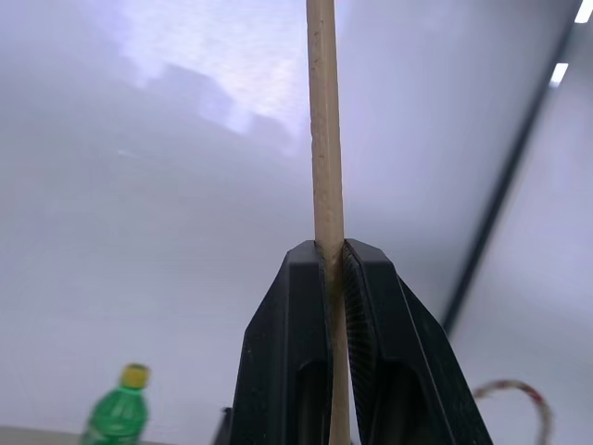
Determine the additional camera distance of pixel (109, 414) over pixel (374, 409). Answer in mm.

358

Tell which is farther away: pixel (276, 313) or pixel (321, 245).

pixel (321, 245)

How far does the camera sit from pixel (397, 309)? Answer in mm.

69

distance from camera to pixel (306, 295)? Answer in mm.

71

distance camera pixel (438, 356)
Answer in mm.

64

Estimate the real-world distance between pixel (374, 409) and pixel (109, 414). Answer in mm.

464

